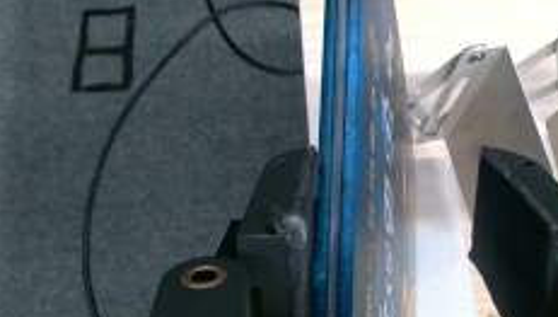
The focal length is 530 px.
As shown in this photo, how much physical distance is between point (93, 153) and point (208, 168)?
0.764 ft

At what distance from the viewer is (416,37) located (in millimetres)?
426

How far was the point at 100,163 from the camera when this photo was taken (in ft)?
3.60

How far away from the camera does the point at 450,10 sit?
432 mm

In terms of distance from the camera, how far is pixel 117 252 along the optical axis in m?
1.04

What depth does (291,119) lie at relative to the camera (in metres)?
1.09

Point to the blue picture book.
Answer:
(353, 107)

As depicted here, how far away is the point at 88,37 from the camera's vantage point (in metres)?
1.19

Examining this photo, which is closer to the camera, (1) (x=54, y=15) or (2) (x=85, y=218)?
(2) (x=85, y=218)

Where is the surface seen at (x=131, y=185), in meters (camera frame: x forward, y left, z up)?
(1.078, 0.283, -0.052)

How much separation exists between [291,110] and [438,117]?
0.77 meters

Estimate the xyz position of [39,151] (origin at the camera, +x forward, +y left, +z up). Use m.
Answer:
(1.117, 0.469, 0.015)

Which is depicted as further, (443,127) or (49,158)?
(49,158)

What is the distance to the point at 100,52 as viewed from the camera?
117.4cm

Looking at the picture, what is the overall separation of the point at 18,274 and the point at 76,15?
551 millimetres

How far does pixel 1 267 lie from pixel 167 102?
433 mm

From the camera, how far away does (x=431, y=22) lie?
1.410ft
